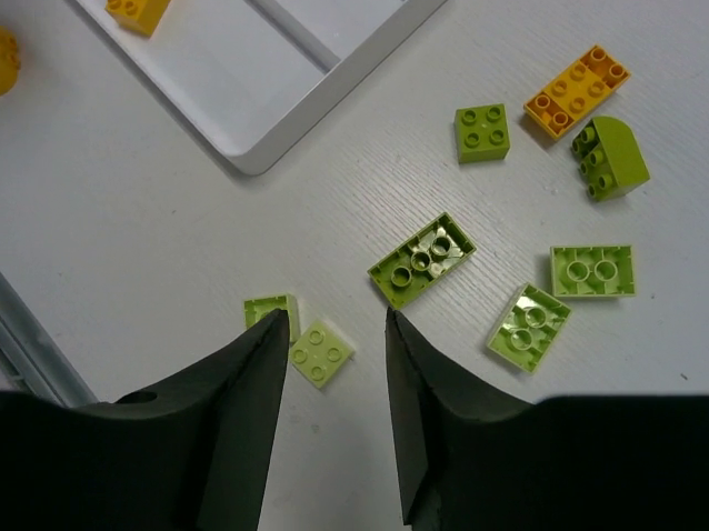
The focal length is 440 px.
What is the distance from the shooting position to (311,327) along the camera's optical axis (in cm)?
28.3

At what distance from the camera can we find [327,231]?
0.311 metres

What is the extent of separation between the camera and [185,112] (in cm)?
32.7

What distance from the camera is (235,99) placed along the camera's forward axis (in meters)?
0.335

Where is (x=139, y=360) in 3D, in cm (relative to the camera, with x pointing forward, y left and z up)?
(31.5, 15.7, -6.9)

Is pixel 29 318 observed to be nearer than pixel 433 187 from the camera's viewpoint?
No

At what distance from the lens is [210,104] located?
0.337m

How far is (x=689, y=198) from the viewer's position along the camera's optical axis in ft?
0.923

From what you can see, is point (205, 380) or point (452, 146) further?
point (452, 146)

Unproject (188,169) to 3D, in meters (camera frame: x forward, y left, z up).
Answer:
(0.333, 0.127, 0.074)

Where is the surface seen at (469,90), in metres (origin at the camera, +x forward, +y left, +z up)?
(0.313, -0.083, 0.126)

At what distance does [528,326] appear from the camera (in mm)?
263

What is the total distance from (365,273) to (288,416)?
0.361 feet

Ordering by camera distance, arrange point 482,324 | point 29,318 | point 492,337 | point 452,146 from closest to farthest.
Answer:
point 492,337, point 482,324, point 452,146, point 29,318

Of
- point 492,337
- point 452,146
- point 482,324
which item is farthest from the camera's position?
point 452,146

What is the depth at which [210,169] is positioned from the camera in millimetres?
330

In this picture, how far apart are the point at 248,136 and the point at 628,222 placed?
273 mm

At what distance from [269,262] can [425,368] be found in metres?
0.232

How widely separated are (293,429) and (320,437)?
19mm

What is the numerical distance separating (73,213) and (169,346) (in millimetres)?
135

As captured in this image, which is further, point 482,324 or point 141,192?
point 141,192

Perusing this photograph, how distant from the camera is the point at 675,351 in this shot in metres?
0.268

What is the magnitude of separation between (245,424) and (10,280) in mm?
352
